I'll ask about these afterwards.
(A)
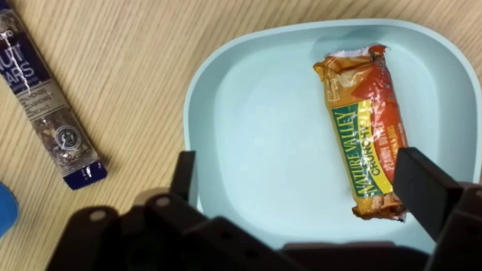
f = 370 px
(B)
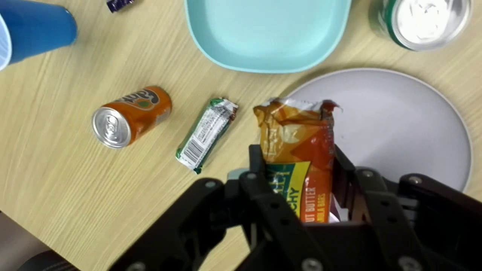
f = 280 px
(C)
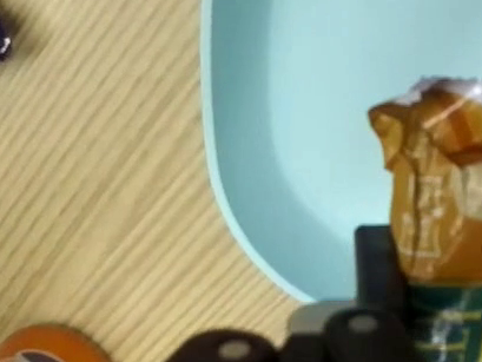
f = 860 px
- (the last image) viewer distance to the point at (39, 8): 33.3 centimetres
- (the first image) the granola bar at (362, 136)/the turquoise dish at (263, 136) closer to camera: the granola bar
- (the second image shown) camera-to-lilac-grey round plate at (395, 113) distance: 34.2 centimetres
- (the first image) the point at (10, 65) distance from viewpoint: 27.5 centimetres
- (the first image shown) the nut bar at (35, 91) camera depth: 28.1 centimetres
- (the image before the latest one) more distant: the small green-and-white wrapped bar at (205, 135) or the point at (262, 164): the small green-and-white wrapped bar at (205, 135)
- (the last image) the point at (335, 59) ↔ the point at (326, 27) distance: 1.2 centimetres
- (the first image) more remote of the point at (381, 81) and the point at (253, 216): the point at (253, 216)
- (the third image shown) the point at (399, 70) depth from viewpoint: 29.9 centimetres
